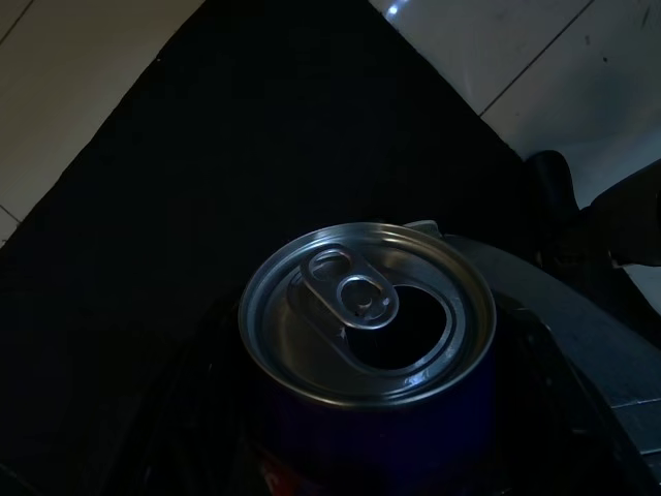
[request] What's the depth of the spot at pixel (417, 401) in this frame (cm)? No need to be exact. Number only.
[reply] 7
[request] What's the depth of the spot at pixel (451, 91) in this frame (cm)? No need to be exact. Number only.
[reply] 56
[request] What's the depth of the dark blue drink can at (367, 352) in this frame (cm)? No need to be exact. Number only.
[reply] 8
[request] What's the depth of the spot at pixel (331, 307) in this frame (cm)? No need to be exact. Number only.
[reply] 8
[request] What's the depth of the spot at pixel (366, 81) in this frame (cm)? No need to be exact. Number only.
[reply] 56
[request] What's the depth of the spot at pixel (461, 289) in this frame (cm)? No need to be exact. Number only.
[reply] 8
